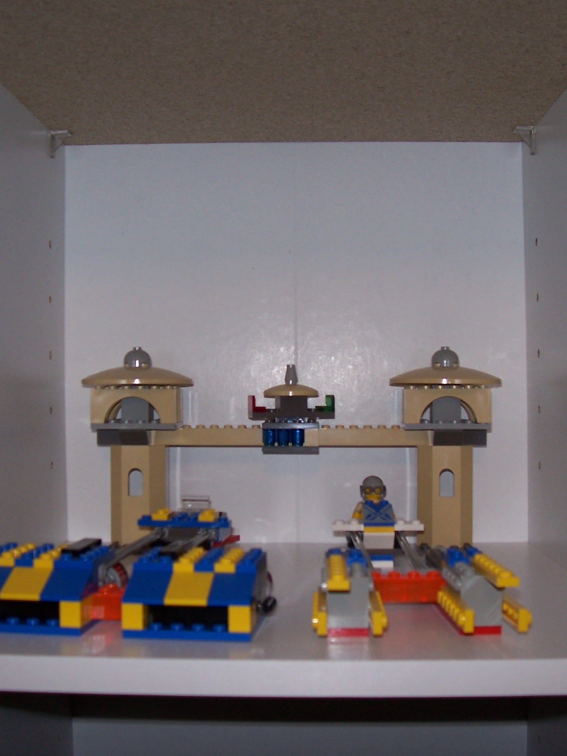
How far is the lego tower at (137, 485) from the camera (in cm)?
56.7
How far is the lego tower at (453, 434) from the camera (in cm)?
56.3
